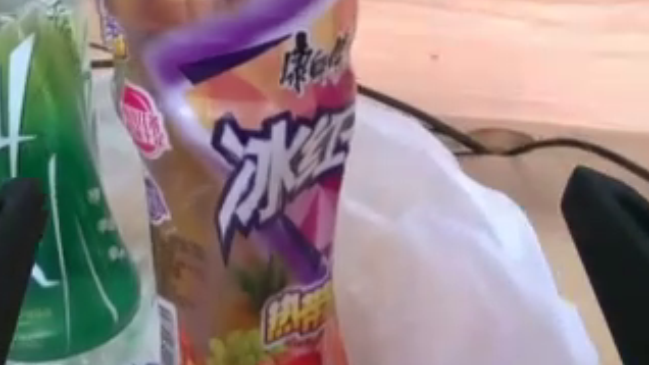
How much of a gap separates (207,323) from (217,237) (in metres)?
0.028

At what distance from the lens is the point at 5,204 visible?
10.3cm

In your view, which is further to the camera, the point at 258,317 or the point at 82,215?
the point at 82,215

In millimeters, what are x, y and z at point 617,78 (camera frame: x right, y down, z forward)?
(190, -67, 463)

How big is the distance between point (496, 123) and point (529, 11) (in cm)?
7.7

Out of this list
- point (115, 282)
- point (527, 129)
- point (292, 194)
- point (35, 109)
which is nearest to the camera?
point (292, 194)

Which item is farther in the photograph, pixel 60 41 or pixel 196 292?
pixel 60 41

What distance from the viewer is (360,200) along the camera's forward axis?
24.4 centimetres

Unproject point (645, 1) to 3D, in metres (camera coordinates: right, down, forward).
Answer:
(0.197, -0.112, 0.439)

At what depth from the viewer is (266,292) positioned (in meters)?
0.167

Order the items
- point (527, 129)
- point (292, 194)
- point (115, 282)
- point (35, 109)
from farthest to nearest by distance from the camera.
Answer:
1. point (527, 129)
2. point (115, 282)
3. point (35, 109)
4. point (292, 194)

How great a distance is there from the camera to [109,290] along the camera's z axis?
9.79 inches

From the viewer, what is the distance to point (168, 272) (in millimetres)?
173

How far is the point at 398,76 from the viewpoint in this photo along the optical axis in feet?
1.623

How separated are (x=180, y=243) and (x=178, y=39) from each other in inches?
2.08

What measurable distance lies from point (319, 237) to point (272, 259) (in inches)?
0.54

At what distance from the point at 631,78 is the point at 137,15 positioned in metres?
0.404

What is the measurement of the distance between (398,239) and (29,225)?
14.1 centimetres

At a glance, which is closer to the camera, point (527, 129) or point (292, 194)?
point (292, 194)

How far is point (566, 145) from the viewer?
17.82 inches

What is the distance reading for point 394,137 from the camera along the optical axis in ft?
0.850

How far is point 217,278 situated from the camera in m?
0.164

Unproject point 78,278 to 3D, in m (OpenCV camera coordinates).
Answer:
(-0.090, 0.035, 0.235)
